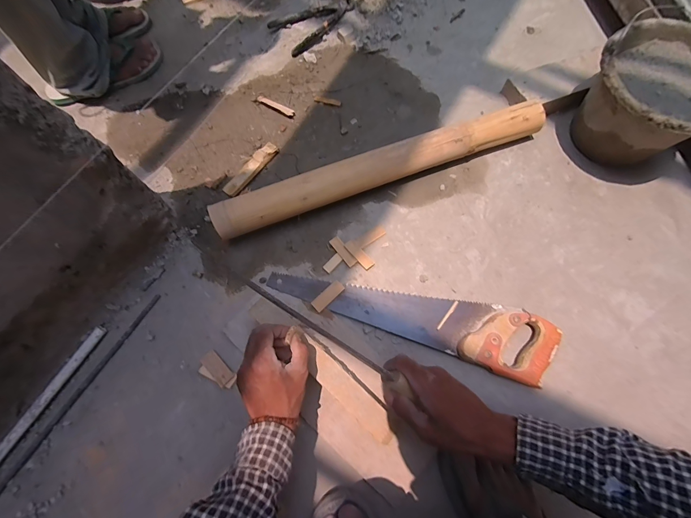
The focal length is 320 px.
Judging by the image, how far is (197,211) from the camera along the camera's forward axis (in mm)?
623

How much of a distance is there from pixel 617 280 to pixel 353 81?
67.7cm

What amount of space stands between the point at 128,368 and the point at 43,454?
0.536 ft

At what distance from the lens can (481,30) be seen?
78.6 centimetres

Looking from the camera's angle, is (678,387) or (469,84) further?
(469,84)

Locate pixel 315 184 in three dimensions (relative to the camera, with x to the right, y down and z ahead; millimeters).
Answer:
(-55, -136, 572)

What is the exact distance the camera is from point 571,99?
681 mm

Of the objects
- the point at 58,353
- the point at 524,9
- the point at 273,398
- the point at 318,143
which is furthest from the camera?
the point at 524,9

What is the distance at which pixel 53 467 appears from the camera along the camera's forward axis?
1.593 feet

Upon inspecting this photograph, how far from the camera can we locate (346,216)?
623mm

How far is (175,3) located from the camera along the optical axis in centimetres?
84.7

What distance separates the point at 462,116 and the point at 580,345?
51.1 cm

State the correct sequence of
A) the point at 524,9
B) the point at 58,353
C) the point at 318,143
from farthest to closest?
the point at 524,9
the point at 318,143
the point at 58,353

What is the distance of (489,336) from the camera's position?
524 mm

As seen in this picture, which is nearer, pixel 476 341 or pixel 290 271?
pixel 476 341

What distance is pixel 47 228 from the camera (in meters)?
0.38

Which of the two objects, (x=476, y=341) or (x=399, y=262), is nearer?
(x=476, y=341)

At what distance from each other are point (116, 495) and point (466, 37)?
3.775 ft

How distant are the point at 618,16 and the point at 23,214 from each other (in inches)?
47.01

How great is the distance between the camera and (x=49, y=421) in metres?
0.50

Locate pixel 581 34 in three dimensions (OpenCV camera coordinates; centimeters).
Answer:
(57.3, -54.5, 76.6)

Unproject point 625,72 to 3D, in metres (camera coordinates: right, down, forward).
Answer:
(0.494, -0.331, 0.558)

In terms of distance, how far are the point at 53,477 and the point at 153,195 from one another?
1.506 ft
